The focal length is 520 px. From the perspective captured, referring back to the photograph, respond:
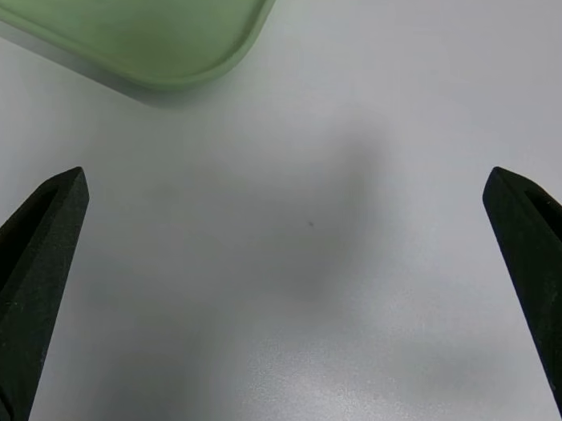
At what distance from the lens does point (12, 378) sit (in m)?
0.076

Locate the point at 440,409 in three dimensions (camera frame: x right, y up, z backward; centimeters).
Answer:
(5.8, -7.3, -19.6)

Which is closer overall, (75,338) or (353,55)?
(75,338)

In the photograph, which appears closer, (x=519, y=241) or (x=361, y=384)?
(x=519, y=241)

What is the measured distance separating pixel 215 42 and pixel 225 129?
34 mm

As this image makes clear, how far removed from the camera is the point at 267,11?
20.0cm

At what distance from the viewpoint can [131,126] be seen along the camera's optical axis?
191 millimetres

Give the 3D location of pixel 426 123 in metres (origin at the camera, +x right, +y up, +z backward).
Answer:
(0.056, 0.034, -0.208)

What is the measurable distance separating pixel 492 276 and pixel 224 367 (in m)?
0.107

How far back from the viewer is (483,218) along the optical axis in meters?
0.207

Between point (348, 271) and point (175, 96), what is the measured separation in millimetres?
93

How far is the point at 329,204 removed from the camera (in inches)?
7.84

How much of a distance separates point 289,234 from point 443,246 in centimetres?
5.9

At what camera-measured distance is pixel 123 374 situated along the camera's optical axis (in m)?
0.181

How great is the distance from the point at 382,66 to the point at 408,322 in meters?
0.100

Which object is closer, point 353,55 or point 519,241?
point 519,241

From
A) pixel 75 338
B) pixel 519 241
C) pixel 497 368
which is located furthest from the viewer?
pixel 497 368

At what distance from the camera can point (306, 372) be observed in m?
0.190

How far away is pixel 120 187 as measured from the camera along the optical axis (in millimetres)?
188

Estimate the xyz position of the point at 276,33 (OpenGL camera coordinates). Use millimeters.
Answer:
(-2, 70, -204)

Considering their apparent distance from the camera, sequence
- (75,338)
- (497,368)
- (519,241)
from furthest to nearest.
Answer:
(497,368), (75,338), (519,241)

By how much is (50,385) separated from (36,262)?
0.374ft

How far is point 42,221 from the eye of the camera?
9.3cm
